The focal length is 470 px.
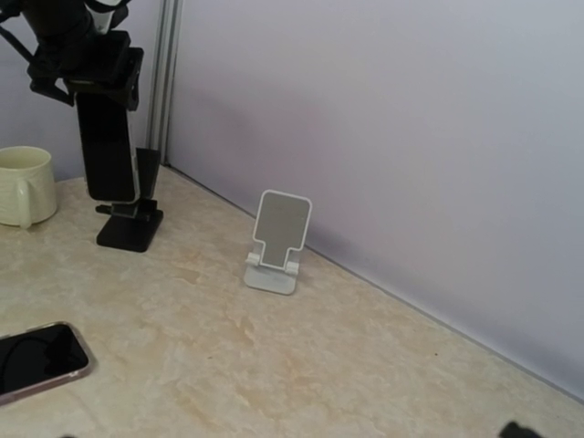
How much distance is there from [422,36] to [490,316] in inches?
14.57

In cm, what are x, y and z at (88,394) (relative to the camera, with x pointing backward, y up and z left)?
(-38.3, -15.7, 17.8)

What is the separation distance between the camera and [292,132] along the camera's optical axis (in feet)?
2.34

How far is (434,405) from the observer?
17.81 inches

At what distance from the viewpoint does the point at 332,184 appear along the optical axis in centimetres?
68.8

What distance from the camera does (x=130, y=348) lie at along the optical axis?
17.64 inches

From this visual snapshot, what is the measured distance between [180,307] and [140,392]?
0.13 meters

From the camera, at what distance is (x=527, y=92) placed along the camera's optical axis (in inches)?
19.15

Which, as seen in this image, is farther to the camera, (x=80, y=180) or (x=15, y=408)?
(x=80, y=180)

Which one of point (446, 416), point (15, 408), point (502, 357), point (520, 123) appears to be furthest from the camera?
point (502, 357)

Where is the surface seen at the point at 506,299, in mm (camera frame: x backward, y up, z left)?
(-555, -102, -279)

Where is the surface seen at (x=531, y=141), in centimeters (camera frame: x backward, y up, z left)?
(-49.7, 8.9, -28.2)

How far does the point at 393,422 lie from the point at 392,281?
0.864 feet

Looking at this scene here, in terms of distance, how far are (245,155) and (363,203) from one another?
236 mm

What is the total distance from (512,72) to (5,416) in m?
0.62

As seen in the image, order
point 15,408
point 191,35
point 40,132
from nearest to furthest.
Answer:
1. point 15,408
2. point 40,132
3. point 191,35

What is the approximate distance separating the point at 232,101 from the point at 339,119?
0.717ft

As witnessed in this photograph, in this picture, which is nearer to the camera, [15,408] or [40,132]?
[15,408]

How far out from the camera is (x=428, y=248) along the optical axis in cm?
61.3

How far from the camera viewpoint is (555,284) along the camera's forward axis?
512 mm

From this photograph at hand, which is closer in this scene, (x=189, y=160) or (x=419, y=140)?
(x=419, y=140)

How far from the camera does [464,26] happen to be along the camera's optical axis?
1.686ft

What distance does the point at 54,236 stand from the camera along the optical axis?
0.59 metres
